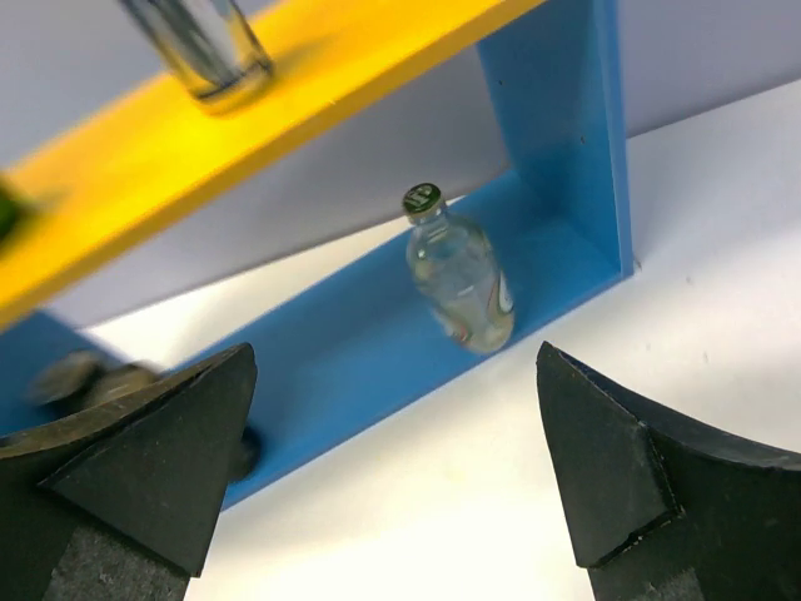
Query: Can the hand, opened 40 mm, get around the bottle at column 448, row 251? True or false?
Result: False.
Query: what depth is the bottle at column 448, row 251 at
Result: 35.2 cm.
